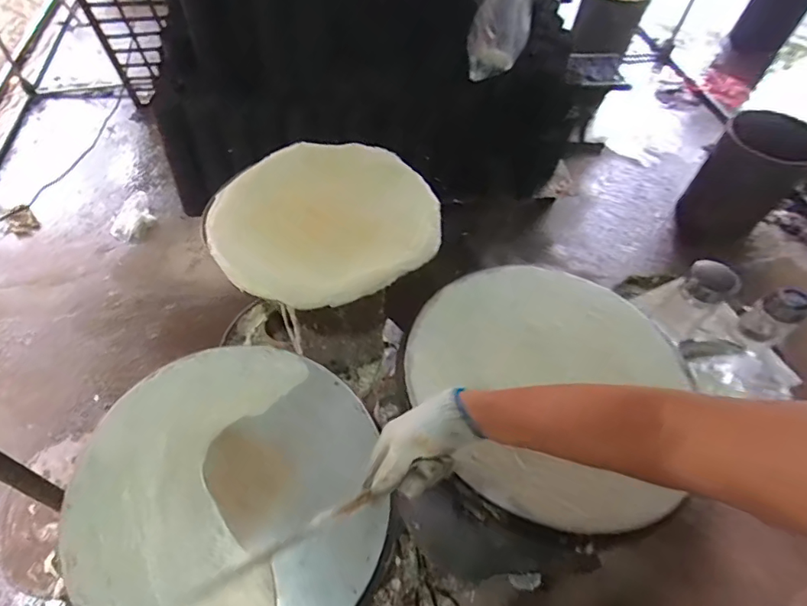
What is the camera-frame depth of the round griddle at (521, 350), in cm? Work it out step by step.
Edges: (406, 388), (692, 388)
Physical size across the view ≈ 40.0 cm
Size in pixels = 692 − 406 = 286 px
Focal length ≈ 490 px
Distance from the camera = focal length × physical size / size in pixels = 490 × 40.0 / 286 = 68.5 cm
